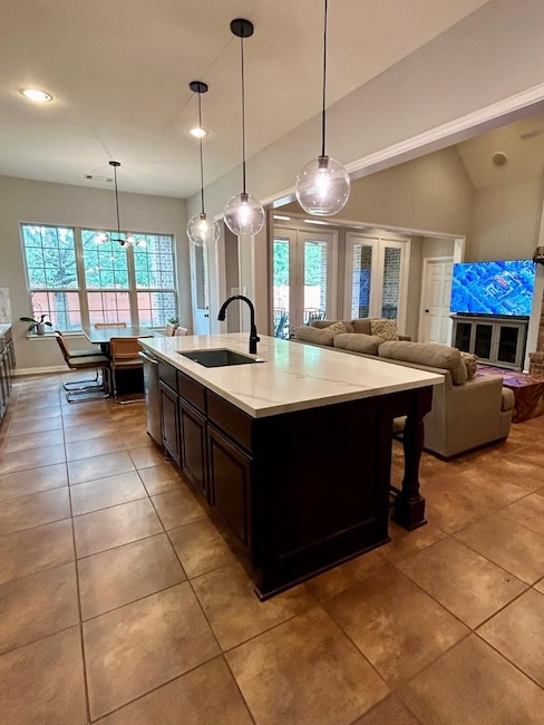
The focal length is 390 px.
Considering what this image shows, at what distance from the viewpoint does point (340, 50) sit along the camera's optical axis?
254cm

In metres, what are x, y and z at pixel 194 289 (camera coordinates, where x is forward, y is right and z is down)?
(7.07, -1.36, -1.32)

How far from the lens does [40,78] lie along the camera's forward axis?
3.08m

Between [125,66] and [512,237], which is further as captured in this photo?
[512,237]

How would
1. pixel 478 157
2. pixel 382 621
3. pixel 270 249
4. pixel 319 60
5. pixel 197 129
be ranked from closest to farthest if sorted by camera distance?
pixel 382 621
pixel 319 60
pixel 197 129
pixel 270 249
pixel 478 157

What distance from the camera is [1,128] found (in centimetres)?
408

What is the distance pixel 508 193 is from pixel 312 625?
7.58 metres

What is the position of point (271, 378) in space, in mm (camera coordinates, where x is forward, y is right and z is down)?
(1918, 7, 79)

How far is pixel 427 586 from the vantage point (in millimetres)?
1712

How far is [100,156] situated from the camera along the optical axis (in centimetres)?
486

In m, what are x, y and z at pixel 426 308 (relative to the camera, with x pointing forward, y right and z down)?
(8.12, 3.39, -1.18)

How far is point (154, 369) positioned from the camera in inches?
119

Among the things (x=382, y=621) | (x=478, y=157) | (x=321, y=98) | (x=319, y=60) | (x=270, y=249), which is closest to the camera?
(x=382, y=621)

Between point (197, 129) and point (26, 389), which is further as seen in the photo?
point (26, 389)

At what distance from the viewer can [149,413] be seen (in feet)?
10.9

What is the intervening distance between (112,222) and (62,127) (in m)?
2.59

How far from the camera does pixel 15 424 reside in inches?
157

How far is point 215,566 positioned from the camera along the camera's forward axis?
1.93m

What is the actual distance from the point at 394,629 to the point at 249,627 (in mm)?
580

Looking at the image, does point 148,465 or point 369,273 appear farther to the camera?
point 369,273

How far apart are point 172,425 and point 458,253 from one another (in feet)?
22.2

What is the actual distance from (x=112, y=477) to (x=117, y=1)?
9.52 feet

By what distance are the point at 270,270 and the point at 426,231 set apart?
139 inches
